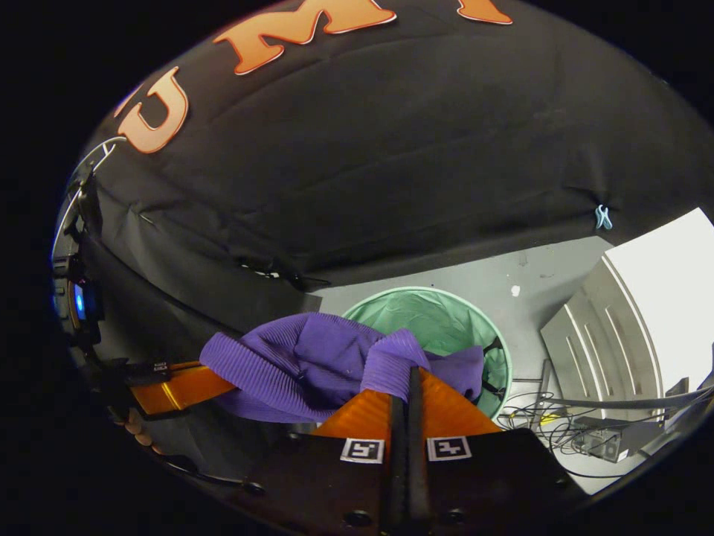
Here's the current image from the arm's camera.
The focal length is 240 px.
Judging from the image, how far is the spot at pixel (436, 306) from the grey floor at pixel (489, 280)?

That's roughly 62.2 cm.

Camera distance of the grey floor at pixel (489, 280)?

It's about 99.3 cm away.

What's the as-the-crow-flies distance from the spot at pixel (512, 295) to the spot at pixel (274, 115)?

It comes to 115.9 cm.

